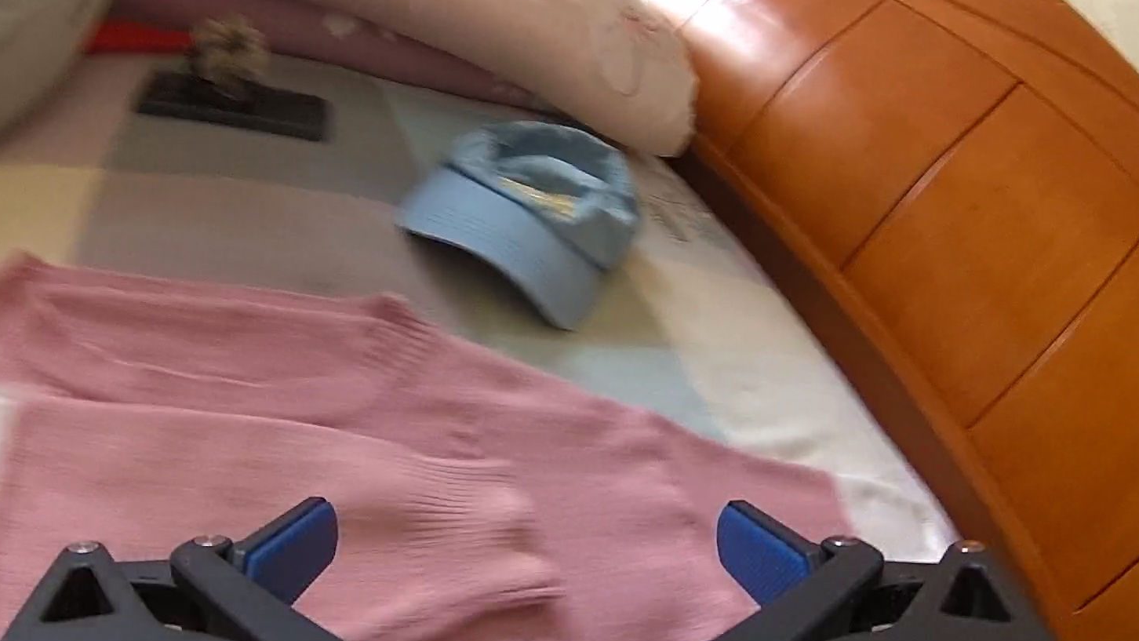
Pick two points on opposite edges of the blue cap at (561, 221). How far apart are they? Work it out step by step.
Physical size ≈ 15.7 cm
Edges: (451, 151), (621, 260)
Apparent size = √((621 − 451)² + (260 − 151)²) = 202 px
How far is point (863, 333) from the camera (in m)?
0.605
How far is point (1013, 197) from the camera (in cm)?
48.7
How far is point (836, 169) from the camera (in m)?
0.663
